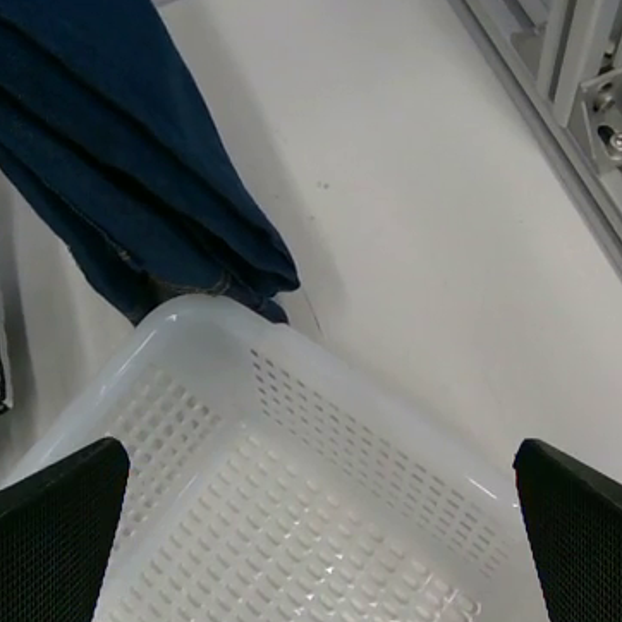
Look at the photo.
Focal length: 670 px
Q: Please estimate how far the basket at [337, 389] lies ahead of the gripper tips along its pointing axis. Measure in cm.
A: 11.4 centimetres in the pointing direction.
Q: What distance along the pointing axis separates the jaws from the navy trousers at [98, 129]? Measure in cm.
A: 11.9 centimetres ahead.
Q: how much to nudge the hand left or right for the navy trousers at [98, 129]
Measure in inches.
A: It's 2.9 inches left.
